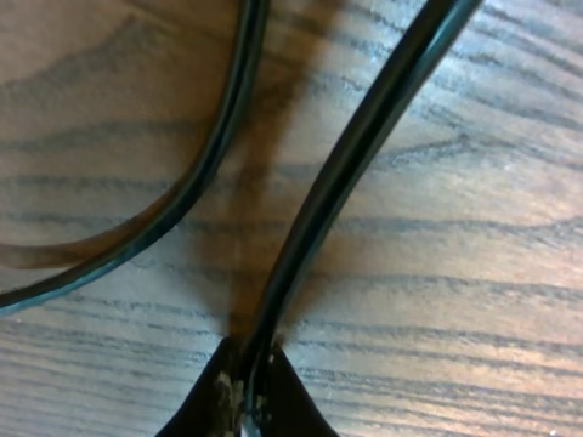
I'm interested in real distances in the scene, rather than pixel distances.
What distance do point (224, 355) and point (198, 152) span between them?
0.042 meters

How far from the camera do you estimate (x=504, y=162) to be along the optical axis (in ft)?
0.274

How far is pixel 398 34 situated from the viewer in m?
0.072

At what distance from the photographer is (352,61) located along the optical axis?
7.4 cm

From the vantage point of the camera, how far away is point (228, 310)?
0.095 m

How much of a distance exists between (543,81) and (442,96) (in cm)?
1.8

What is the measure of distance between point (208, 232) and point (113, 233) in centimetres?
2.2

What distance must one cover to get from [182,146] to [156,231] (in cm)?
2.0

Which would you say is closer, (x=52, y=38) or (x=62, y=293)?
(x=52, y=38)

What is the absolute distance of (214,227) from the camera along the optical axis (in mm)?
86

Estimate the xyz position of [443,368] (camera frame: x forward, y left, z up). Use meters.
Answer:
(0.106, -0.039, -0.039)

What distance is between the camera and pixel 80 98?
0.240 ft

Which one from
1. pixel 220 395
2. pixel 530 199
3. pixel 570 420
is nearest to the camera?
pixel 220 395

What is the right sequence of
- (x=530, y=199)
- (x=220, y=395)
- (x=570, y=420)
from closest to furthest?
1. (x=220, y=395)
2. (x=530, y=199)
3. (x=570, y=420)

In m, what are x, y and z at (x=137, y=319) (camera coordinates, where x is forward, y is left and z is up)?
(0.095, 0.039, -0.025)

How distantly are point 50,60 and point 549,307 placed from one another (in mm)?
122

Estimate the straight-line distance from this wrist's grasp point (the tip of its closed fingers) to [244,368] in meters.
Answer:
0.005

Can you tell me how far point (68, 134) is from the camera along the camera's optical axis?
2.99 inches

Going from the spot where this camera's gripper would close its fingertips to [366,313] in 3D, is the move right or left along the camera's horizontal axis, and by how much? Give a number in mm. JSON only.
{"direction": "right", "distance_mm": 28}

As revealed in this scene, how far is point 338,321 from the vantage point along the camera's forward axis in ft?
0.322

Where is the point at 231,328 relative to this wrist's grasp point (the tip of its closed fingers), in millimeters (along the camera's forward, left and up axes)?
(3, 5, 6)

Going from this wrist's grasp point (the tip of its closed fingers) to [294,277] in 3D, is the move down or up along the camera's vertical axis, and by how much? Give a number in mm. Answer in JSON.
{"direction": "up", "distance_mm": 21}

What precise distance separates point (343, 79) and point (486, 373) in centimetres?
8.4

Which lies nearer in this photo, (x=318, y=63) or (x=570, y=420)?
(x=318, y=63)

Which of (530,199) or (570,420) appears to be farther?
(570,420)

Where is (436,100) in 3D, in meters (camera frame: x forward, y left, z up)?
(0.077, -0.027, 0.022)

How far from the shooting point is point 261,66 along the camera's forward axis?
0.073 m
